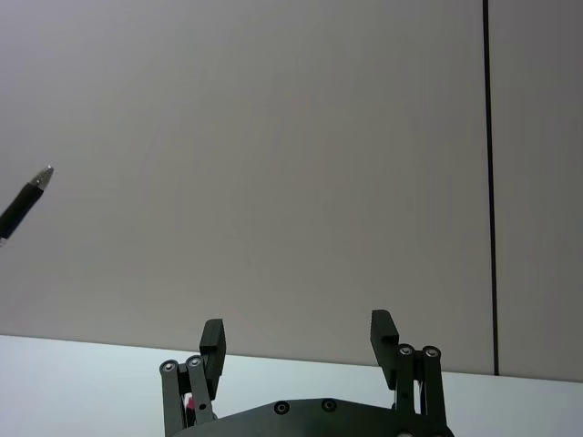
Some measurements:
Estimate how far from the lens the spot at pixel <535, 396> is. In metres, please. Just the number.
0.348
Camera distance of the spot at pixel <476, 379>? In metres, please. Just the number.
0.382
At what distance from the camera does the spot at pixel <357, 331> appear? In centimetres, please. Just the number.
42.9
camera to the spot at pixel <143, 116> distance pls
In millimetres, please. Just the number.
443
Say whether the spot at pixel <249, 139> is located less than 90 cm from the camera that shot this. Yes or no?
yes
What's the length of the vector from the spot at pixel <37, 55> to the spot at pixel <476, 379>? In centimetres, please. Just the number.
66.6
